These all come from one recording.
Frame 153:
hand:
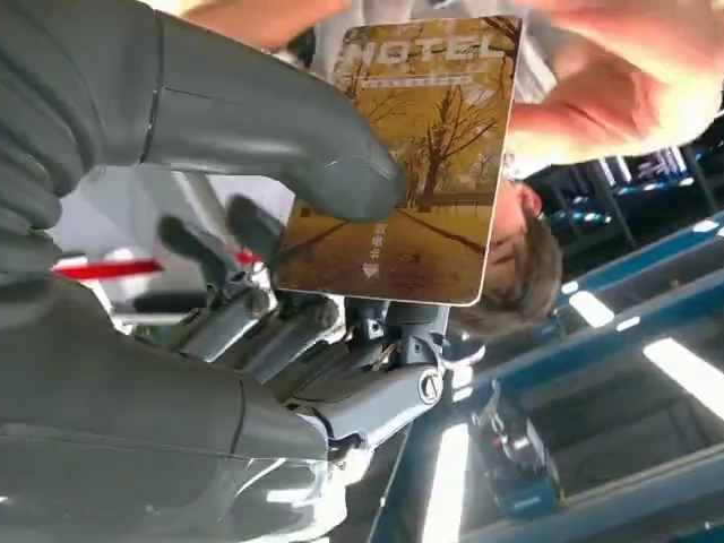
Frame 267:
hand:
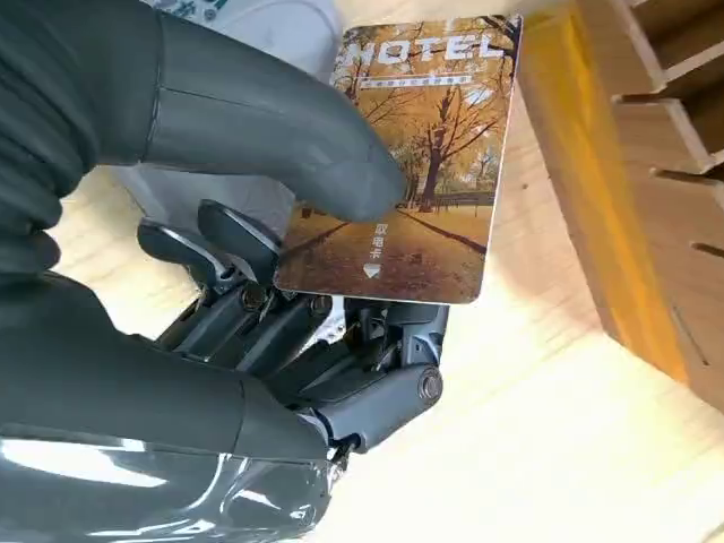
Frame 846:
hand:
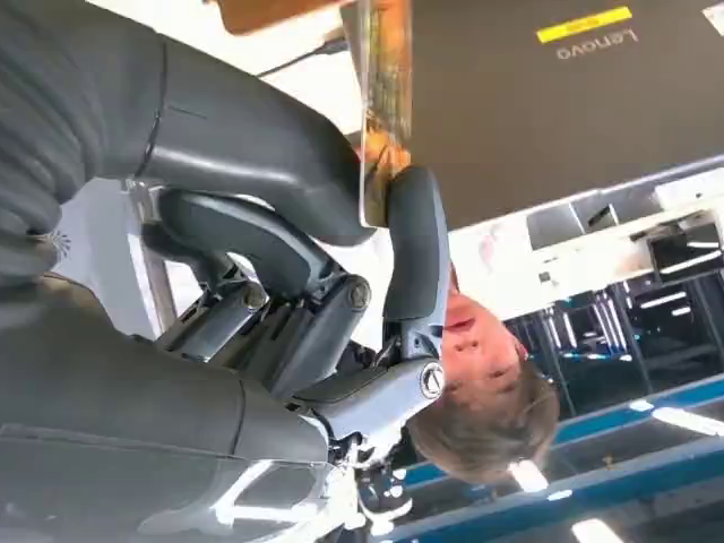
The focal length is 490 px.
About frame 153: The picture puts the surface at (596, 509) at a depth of 2.04 m.
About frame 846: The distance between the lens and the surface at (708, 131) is 0.31 m.
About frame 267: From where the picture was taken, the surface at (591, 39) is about 0.17 m away.
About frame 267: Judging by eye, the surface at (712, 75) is 0.20 m from the camera.
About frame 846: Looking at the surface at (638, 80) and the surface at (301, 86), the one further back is the surface at (301, 86).
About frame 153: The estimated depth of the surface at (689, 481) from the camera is 1.98 m.
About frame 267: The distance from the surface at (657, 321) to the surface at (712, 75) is 0.11 m.
